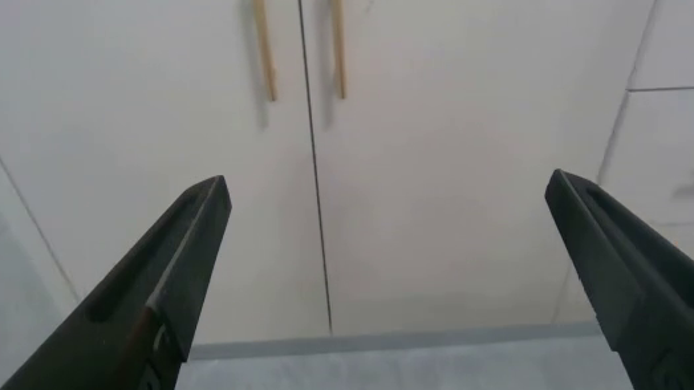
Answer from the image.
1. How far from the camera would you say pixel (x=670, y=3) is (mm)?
Its depth is about 485mm.
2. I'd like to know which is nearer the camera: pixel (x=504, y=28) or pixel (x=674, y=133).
Pixel (x=504, y=28) is closer.
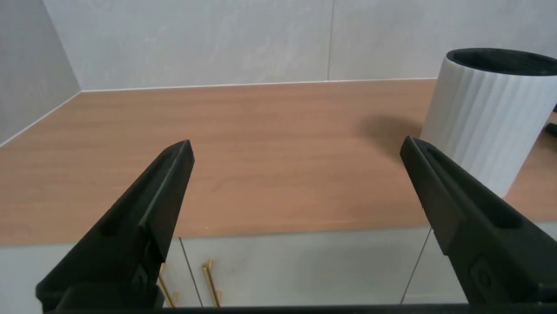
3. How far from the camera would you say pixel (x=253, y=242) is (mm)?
Its depth is about 413mm.
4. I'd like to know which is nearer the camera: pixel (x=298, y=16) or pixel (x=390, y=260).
Pixel (x=390, y=260) is closer.
